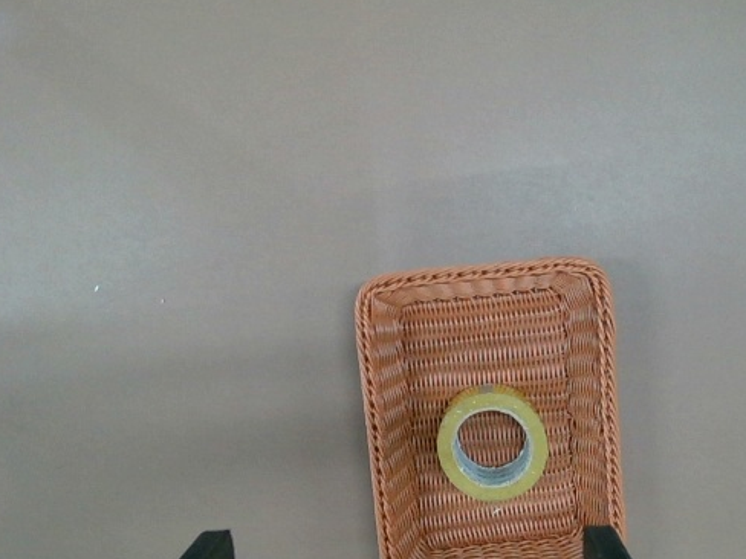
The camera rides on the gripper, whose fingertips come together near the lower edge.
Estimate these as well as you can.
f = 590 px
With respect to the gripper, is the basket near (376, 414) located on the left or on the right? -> Left
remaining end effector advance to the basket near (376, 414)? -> Approximately 0.414 metres
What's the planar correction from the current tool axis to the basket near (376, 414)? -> 0.056 metres left, 0.079 metres down
